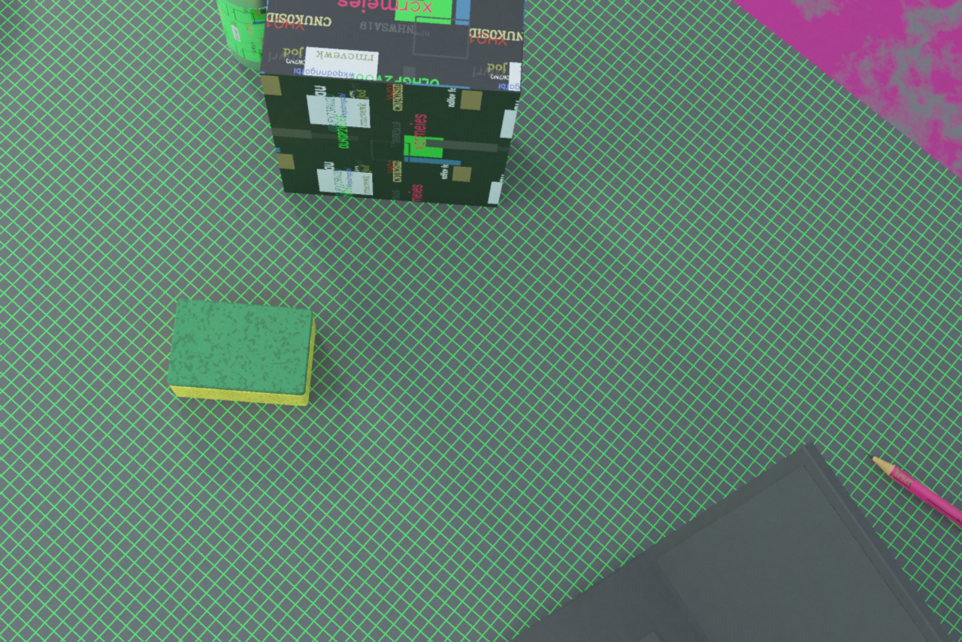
the spot at pixel (43, 167)-the spot at pixel (726, 532) closer to camera:
The spot at pixel (726, 532).
the sponge seen at (242, 352) depth (from camera):
97cm.
estimated depth of the box seen at (394, 96):
87cm.
the spot at pixel (497, 463) depth estimate:
100cm.
Euclidean distance the box seen at (394, 96) to the sponge seen at (242, 352):
22cm.
the spot at pixel (213, 443) depth value:
99cm.
